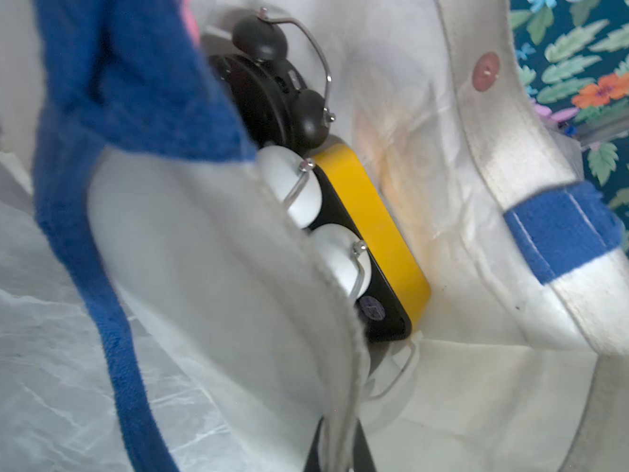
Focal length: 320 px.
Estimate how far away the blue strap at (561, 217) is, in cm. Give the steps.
Physical size: about 4.0 cm
Opposite edges: (548, 191), (584, 263)
Size in pixels = sqrt((584 - 548)^2 + (263 - 191)^2) = 80 px
Depth = focal length * physical size / size in pixels = 320 * 4.0 / 80 = 16.0 cm
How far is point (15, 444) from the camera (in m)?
0.205
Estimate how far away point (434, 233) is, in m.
0.238
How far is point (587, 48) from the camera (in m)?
0.440
